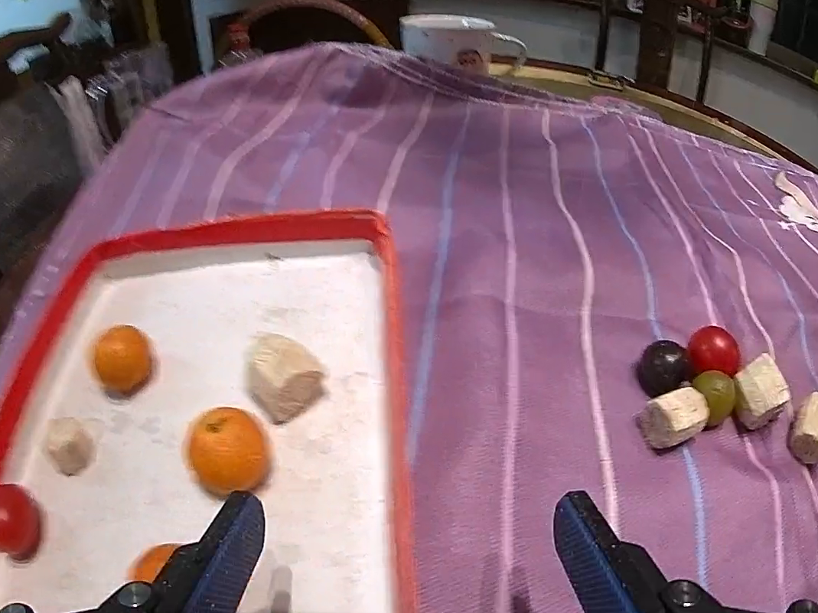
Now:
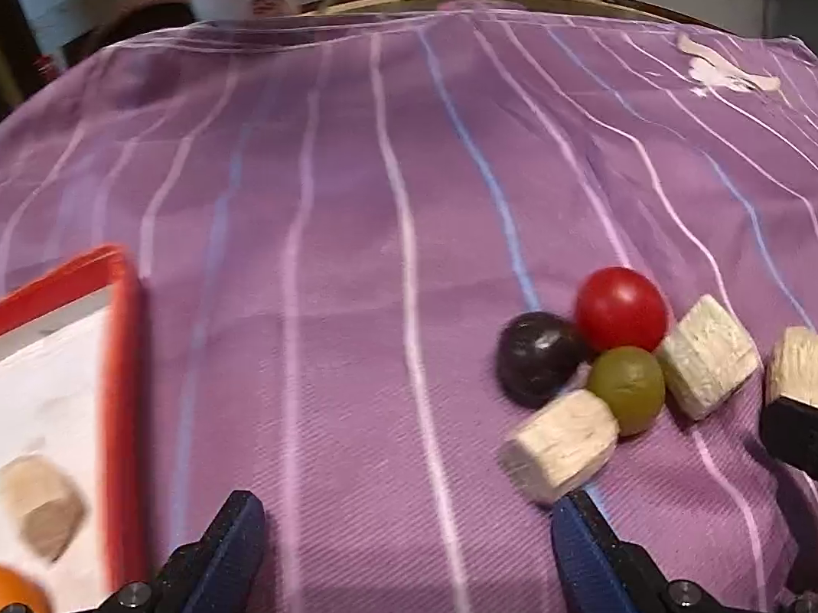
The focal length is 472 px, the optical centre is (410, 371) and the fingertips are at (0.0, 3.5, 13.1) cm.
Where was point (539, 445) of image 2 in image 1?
[668, 407]
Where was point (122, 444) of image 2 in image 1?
[390, 356]
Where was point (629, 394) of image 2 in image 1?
[716, 395]
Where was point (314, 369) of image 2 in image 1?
[524, 341]
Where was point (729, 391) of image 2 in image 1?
[771, 409]
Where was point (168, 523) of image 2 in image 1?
[408, 418]
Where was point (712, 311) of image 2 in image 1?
[767, 362]
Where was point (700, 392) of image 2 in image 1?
[754, 406]
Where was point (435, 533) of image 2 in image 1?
[596, 455]
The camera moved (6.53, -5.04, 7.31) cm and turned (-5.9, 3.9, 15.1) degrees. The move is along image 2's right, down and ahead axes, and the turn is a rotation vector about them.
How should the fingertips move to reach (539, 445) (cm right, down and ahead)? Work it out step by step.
In image 1: (668, 407)
Lens distortion: large, but it mostly cancels out here
Corrected for the turn = (668, 407) rotated by (5.9, -3.9, -15.1) degrees = (623, 296)
Shift in y = 296 − 445 = -149 px
Pixels from centre = 296 − 371 = -75 px
Depth = (focal length × move down − pixels from centre × move ahead) / shift = (472 × (-5.04) − (-75) × 7.31) / (-149) = (-2378.88 − (-548.25)) / (-149) = -1830.63 / (-149) = 12.3 cm
Right of the camera ≈ 3.5 cm
Down from the camera ≈ 2.0 cm
Offset = (right, down, depth) − fingertips = (3.5, 2.0, 12.3) − (0.0, 3.5, 13.1) = (3.5, -1.5, -0.8) cm
Between the fingers? maybe
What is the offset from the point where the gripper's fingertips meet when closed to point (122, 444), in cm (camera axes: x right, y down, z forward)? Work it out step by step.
In image 1: (390, 356)
Lens distortion: too large to triangulate
Depth by eye ≈ 12.7 cm
Right of the camera ≈ -9.1 cm
Down from the camera ≈ 2.3 cm
Offset = (right, down, depth) − fingertips = (-9.1, 2.3, 12.7) − (0.0, 3.5, 13.1) = (-9.1, -1.2, -0.4) cm
Between the fingers? no
